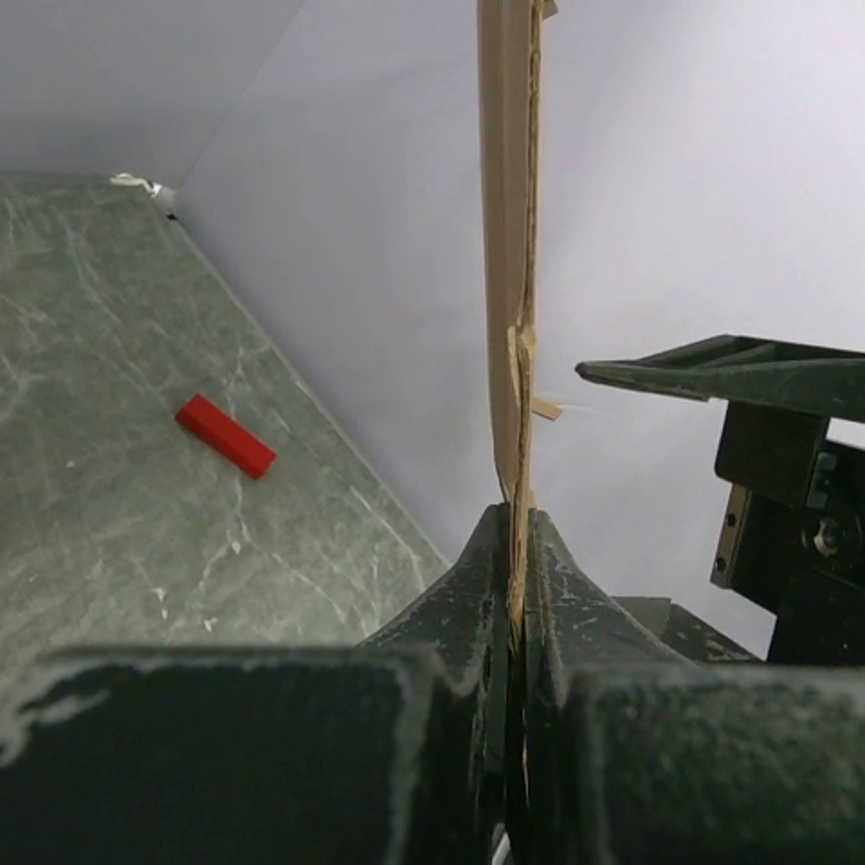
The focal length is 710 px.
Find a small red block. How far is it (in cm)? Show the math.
Position in the image: (199, 415)
Opposite edges: (185, 405), (267, 467)
Span in the image = sqrt((267 - 185)**2 + (467 - 405)**2) = 103 px
Real span ~ 8.6 cm
Distance = focal length * real span / span in the image = 710 * 8.6 / 103 = 59.3 cm
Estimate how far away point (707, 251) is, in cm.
61.9
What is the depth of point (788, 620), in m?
0.263
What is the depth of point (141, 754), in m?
0.031
